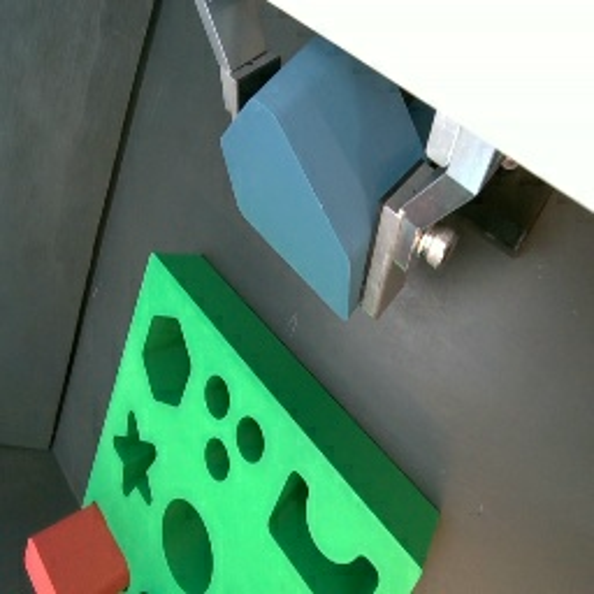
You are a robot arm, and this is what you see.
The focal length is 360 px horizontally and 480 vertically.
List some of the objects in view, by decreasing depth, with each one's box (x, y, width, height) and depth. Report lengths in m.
- red block: [26, 504, 104, 90], 0.288 m
- green shape sorter board: [86, 255, 353, 339], 0.254 m

